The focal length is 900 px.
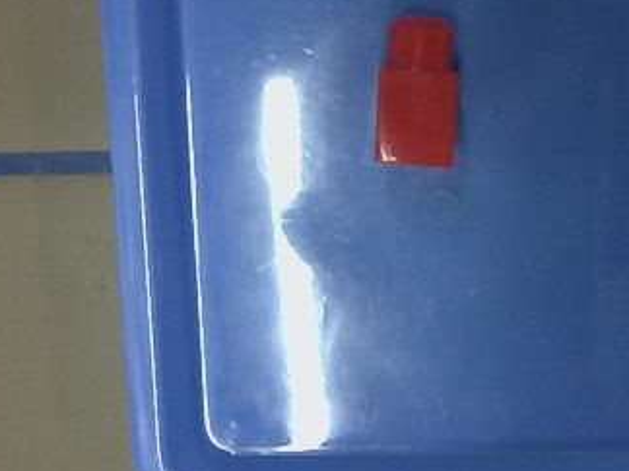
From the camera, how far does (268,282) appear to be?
0.396 metres

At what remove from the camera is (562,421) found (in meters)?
0.400

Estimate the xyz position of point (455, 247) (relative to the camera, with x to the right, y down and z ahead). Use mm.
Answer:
(61, 5, 386)

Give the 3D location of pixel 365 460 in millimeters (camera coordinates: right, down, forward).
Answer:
(23, 101, 411)

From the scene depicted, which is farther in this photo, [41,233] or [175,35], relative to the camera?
[41,233]

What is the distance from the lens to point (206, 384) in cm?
41.0

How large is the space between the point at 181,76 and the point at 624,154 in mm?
187

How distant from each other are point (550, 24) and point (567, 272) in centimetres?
10.6

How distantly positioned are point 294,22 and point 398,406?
0.574ft

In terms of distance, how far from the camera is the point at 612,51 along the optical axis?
14.11 inches

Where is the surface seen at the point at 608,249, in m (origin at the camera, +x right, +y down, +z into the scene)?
(0.126, 0.006, 0.378)

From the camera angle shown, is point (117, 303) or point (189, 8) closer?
point (189, 8)

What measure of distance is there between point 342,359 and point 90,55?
0.555 feet

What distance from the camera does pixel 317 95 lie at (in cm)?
37.5

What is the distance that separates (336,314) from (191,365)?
67 millimetres

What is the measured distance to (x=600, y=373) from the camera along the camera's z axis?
15.43 inches

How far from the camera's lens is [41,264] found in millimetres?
404

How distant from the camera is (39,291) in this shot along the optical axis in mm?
407

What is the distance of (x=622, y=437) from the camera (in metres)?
0.398

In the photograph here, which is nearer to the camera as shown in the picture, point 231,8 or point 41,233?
point 231,8

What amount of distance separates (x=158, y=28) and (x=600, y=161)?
190 mm
